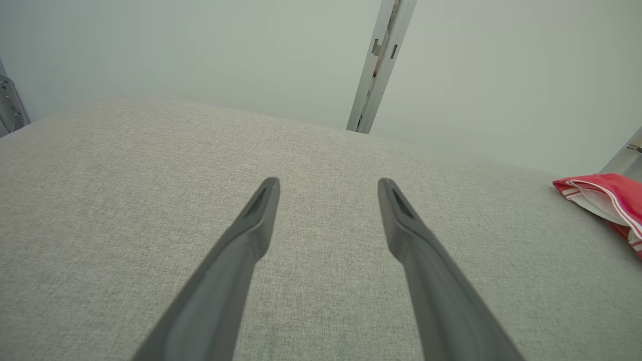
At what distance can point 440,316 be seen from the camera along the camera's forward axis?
0.056m

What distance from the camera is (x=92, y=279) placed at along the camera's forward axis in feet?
0.514

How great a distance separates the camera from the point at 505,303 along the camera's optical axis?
0.676 feet

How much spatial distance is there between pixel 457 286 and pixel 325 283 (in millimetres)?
145

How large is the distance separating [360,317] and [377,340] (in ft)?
0.058

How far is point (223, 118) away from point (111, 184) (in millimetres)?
192

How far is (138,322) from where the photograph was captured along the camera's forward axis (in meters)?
0.145

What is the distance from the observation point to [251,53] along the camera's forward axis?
61.9 cm

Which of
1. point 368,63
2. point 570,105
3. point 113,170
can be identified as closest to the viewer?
point 113,170

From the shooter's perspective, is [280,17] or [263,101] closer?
[280,17]

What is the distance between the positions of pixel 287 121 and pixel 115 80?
56.0 cm

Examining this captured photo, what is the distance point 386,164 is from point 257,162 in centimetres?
18.1

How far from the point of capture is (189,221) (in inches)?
8.15

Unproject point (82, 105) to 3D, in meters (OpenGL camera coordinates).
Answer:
(-0.364, 0.100, -0.352)

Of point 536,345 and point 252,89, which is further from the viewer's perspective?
point 252,89

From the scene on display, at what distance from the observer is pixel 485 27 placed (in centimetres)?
60.9

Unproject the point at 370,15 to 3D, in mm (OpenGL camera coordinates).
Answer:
(117, 377, -586)

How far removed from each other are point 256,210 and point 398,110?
71.7 centimetres

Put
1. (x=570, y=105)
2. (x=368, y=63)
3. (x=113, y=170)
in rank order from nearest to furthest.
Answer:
(x=113, y=170)
(x=368, y=63)
(x=570, y=105)

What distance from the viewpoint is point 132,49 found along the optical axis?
1.952 feet

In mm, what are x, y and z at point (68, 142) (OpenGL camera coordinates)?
(-293, 33, -266)

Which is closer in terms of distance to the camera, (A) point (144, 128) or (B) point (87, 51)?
(A) point (144, 128)

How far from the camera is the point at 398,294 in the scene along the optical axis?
194 millimetres
